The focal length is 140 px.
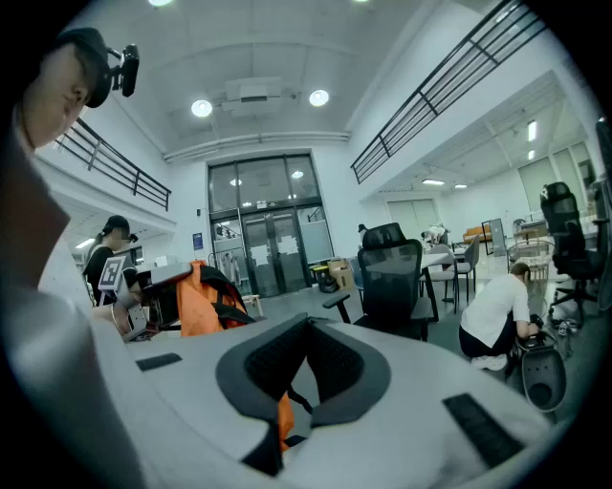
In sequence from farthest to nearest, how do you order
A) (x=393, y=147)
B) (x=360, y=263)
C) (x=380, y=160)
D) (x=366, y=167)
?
(x=366, y=167) → (x=380, y=160) → (x=393, y=147) → (x=360, y=263)

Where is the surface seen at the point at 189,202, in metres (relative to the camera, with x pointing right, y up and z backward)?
(-3.434, 1.150, -3.457)

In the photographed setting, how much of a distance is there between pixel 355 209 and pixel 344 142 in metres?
2.678

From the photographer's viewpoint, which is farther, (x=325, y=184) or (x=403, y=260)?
(x=325, y=184)

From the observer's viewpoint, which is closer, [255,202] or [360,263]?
[360,263]

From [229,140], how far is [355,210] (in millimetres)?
4463

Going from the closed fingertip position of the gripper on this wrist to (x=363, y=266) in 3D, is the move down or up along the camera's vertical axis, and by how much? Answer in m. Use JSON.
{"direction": "down", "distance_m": 0.156}

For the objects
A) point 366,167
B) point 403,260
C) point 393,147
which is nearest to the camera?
point 403,260

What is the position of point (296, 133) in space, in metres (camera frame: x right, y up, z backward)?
(-0.319, 3.474, -3.931)

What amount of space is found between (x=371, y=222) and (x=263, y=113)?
473.4 centimetres

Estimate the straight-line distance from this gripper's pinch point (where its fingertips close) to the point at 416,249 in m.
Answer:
1.050

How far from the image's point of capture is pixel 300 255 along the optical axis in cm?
423.1

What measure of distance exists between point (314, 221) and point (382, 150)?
9.181 feet

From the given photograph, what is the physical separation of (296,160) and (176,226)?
172.32 inches

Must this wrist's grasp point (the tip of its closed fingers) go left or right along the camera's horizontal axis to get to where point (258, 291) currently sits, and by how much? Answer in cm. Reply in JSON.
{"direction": "left", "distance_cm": 137.1}

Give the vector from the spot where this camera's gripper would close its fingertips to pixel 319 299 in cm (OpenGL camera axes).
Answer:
(30.2, -125.7, -302.8)

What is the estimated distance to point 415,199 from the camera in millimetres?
5097

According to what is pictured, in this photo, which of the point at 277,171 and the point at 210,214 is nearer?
the point at 210,214

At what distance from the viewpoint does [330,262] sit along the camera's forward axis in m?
3.921

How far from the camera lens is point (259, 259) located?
3985 millimetres

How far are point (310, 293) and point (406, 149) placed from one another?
408.9 cm

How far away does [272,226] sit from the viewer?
4149 millimetres

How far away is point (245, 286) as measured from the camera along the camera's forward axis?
3785mm

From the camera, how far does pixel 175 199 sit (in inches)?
131.62

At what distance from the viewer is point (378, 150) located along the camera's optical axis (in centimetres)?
324.6

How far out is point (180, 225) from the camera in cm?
332.2

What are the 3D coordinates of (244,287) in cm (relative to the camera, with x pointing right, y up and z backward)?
(-176.8, -127.3, -377.4)
